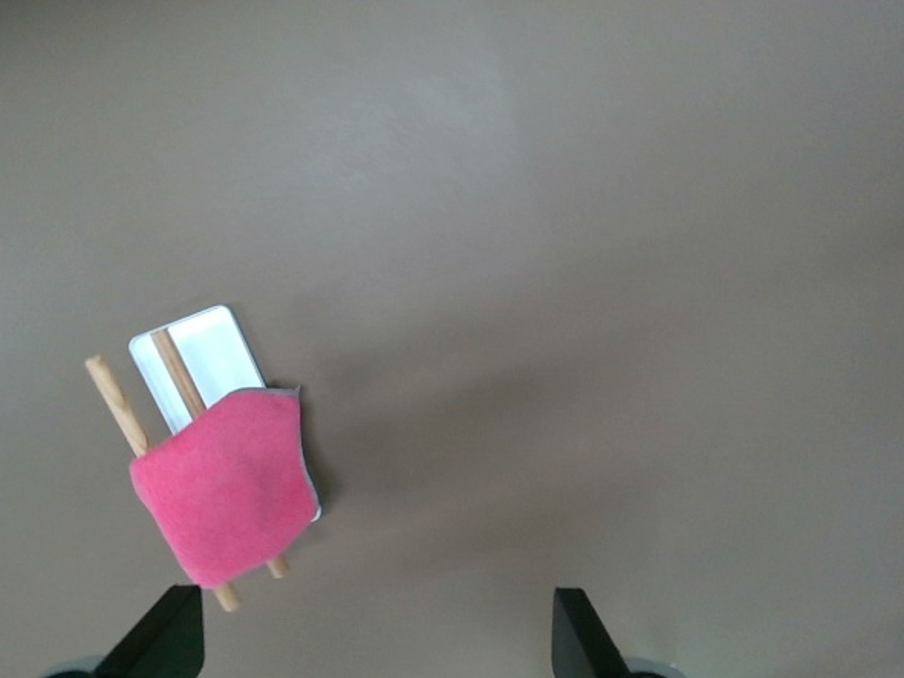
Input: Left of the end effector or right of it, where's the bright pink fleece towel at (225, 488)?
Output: Left for the bright pink fleece towel at (225, 488).
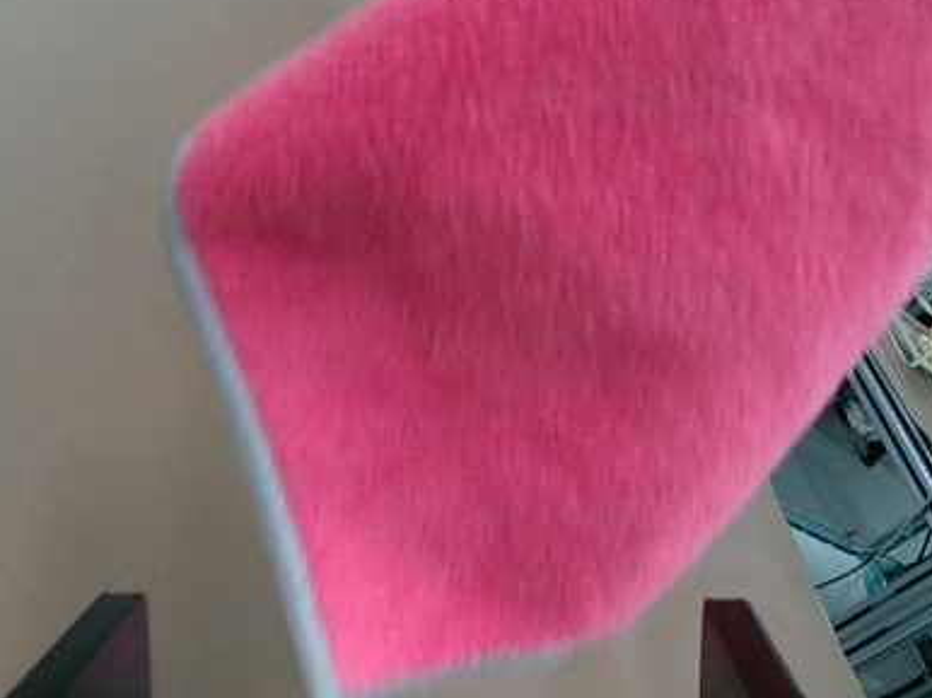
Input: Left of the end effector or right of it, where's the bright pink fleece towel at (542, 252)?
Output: Right for the bright pink fleece towel at (542, 252).
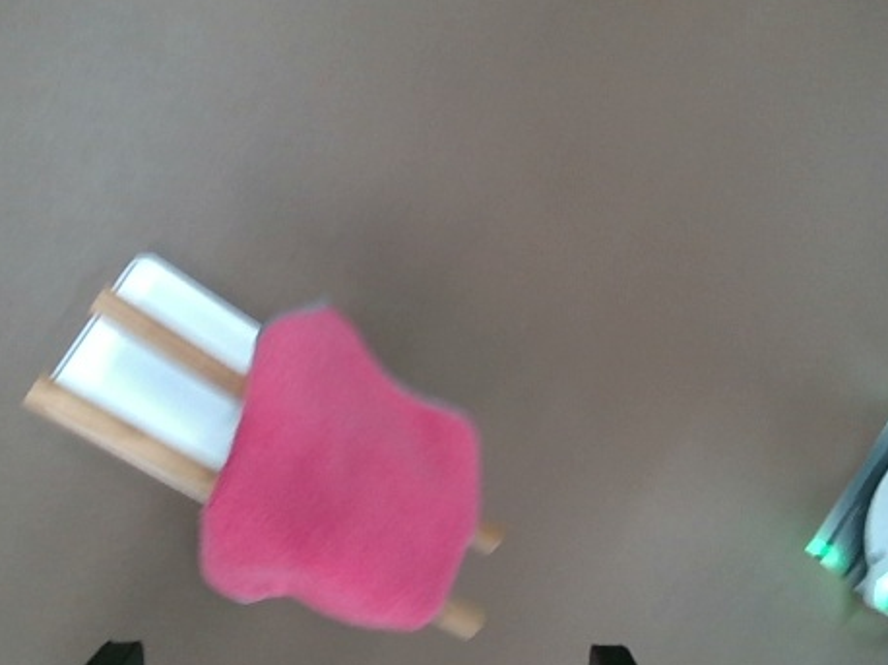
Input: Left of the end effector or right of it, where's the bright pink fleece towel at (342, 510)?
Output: Left for the bright pink fleece towel at (342, 510).
